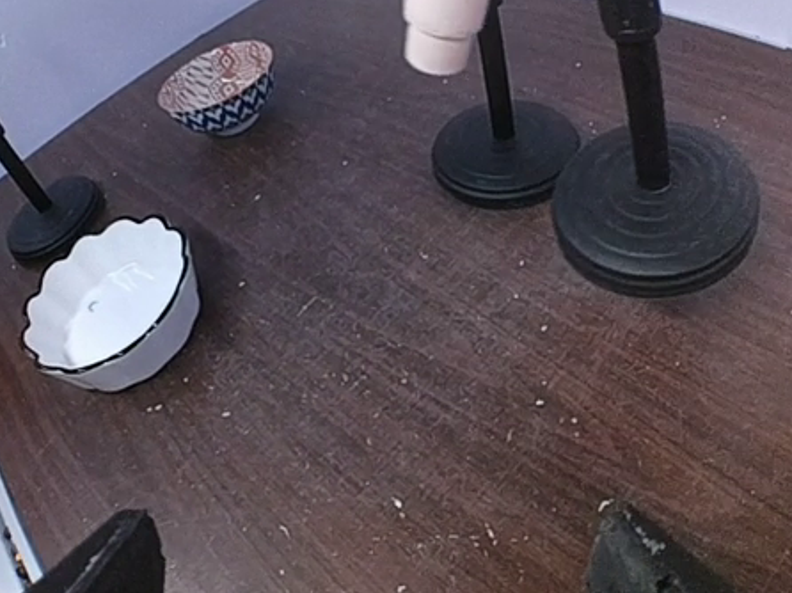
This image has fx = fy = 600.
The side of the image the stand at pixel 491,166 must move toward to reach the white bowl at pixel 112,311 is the left.
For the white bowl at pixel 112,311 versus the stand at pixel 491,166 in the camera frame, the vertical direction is down.
